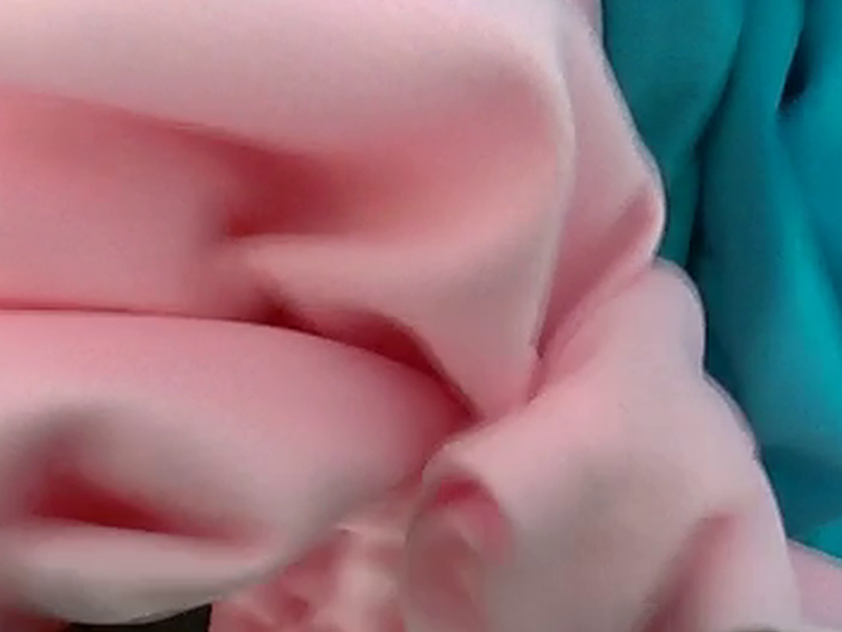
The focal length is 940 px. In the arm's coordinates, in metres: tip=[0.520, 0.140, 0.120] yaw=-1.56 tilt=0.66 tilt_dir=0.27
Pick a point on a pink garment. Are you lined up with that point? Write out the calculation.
Pink garment: at (149, 249)
Where the gripper would land, going straight down: (425, 561)
Error right in the image ≈ -0.019 m
Error up in the image ≈ 0.051 m
Image right, in the arm's axes = (cos(yaw), sin(yaw)) = (cos(-1.56), sin(-1.56)) = (0.011, -1.000)
Image up, in the arm's axes = (-sin(yaw), cos(yaw)) = (1.000, 0.011)
Move = error right * image right + error up * image up = -0.019 * (0.011, -1.000) + 0.051 * (1.000, 0.011) = (0.051, 0.020) m
New position = tip + move = (0.520, 0.140) + (0.051, 0.020) = (0.571, 0.160) m
Distance to move = sqrt(0.051^2 + 0.020^2) = 0.055 m
Lined up (within 0.02 m)? 0.055 >= 0.02, so no
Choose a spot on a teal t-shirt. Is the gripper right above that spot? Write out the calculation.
Teal t-shirt: at (838, 94)
Where the gripper would land, going straight down: (425, 561)
Error right in the image ≈ 0.061 m
Error up in the image ≈ 0.071 m
Image right, in the arm's axes = (cos(yaw), sin(yaw)) = (cos(-1.56), sin(-1.56)) = (0.011, -1.000)
Image up, in the arm's axes = (-sin(yaw), cos(yaw)) = (1.000, 0.011)
Move = error right * image right + error up * image up = 0.061 * (0.011, -1.000) + 0.071 * (1.000, 0.011) = (0.072, -0.060) m
New position = tip + move = (0.520, 0.140) + (0.072, -0.060) = (0.592, 0.080) m
Distance to move = sqrt(0.072^2 + (-0.060)^2) = 0.094 m
Lined up (within 0.02 m)? 0.094 >= 0.02, so no
